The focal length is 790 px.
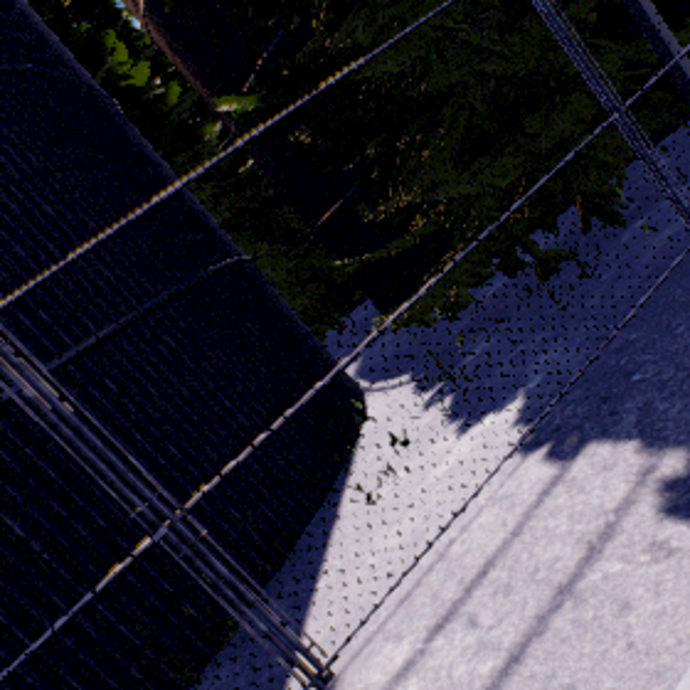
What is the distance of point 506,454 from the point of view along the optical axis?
598 cm

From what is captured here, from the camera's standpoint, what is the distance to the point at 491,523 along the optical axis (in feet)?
17.8

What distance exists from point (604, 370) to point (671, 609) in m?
2.89

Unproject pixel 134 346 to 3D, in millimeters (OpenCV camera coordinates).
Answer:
(-2111, 52, 8717)

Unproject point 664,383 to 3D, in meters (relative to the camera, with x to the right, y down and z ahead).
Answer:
(2.31, 0.28, 5.38)

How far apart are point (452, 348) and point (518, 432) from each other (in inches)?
221

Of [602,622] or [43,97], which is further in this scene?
[43,97]

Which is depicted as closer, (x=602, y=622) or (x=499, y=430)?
(x=602, y=622)

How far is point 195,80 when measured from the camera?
20.5 metres

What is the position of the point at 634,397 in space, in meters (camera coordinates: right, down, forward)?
(2.13, 0.39, 5.50)

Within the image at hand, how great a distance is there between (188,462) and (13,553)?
187 cm

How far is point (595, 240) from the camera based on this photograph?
10859mm

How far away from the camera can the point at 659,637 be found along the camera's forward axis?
3592 millimetres

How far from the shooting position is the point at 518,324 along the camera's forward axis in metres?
9.90

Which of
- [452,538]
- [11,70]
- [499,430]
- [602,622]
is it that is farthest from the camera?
[11,70]

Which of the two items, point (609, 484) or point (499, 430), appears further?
point (499, 430)

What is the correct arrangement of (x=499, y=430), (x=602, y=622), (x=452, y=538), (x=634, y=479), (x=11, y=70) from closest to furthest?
(x=602, y=622) < (x=634, y=479) < (x=452, y=538) < (x=499, y=430) < (x=11, y=70)

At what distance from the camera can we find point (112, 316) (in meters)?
8.74

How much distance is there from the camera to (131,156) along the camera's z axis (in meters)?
11.4

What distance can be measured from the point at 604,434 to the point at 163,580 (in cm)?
438

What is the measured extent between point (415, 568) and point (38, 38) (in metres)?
9.31

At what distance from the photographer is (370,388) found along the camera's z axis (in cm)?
1380

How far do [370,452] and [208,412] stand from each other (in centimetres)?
209
